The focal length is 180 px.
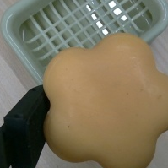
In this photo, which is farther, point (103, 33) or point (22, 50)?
point (103, 33)

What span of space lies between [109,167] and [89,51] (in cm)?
4.8

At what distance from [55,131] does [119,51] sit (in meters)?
0.042

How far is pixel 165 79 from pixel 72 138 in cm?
4.5

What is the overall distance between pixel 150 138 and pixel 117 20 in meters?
0.120

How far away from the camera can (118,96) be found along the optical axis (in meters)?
0.072

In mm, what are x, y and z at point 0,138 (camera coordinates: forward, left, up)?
(63, 28, -19)

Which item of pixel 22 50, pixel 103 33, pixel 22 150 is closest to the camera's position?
pixel 22 150

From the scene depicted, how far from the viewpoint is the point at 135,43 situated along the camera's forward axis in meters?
0.074

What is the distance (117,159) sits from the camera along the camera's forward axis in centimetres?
7.1

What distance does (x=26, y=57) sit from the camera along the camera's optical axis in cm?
13.5

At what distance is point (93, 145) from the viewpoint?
0.236ft

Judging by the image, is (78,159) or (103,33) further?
(103,33)

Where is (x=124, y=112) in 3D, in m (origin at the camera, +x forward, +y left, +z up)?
(0.072, -0.016, -0.011)

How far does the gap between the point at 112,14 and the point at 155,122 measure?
120 millimetres

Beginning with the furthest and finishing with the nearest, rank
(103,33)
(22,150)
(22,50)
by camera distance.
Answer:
(103,33) > (22,50) > (22,150)

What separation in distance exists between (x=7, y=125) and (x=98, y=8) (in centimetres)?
13.2

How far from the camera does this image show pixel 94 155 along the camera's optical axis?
7.3 cm

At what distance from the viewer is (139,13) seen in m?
0.160

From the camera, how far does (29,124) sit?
67mm

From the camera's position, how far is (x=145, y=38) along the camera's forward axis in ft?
0.464

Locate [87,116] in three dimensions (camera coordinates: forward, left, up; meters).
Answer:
(0.073, -0.001, -0.013)

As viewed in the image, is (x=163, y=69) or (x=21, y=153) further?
(x=163, y=69)
